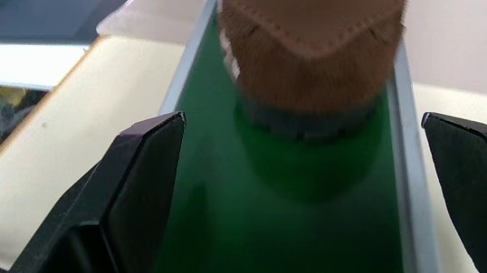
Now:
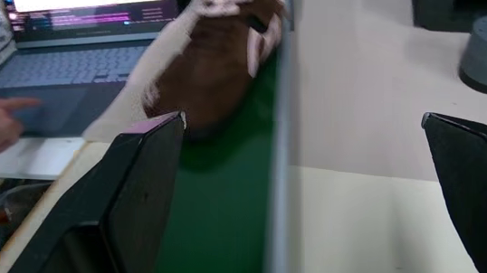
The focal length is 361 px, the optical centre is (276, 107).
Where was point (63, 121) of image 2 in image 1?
[76, 27]
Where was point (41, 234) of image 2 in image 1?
on the gripper
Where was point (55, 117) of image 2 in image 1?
[67, 21]
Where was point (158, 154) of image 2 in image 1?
on the gripper
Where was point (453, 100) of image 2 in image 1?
out of view
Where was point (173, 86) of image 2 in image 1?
moved
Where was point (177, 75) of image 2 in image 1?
moved
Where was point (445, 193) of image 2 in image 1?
on the gripper
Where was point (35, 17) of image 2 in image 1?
out of view
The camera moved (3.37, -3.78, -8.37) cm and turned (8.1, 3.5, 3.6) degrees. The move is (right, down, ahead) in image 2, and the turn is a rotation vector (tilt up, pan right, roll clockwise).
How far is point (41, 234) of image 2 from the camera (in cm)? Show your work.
In image 1: it moves with the camera, so can't triangulate
Depth ~ 5.8 cm
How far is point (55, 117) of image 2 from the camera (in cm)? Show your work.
In image 1: (67, 21)
Lens distortion: small
With the camera's turn undone = (67, 21) rotated by (-8.1, -3.5, -3.6) degrees = (38, 85)
Disparity in y = 85 - 117 = -32 px
Pixels from centre = 85 - 107 = -22 px
Depth = (focal length * move down - pixels from centre * move ahead) / disparity = (361 * (-3.78) - (-22) * (-8.37)) / (-32) = (-1364.58 - 184.14) / (-32) = -1548.72 / (-32) = 48.4 cm
